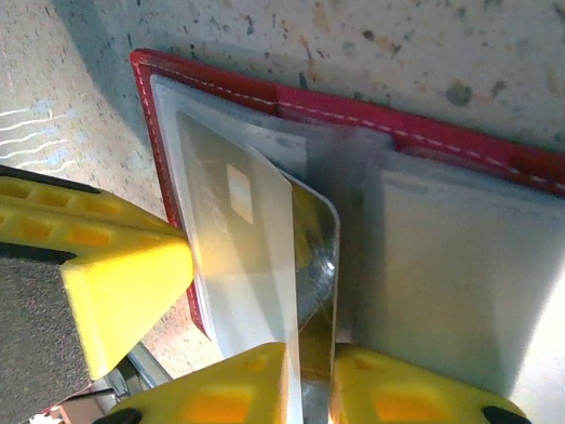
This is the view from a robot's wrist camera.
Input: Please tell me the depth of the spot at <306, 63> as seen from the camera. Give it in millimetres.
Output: Maybe 76 mm.
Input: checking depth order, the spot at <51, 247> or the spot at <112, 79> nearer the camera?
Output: The spot at <51, 247> is closer to the camera.
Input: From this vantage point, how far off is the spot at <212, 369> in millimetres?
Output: I'd say 77 mm.
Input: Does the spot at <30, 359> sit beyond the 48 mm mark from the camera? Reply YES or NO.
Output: YES
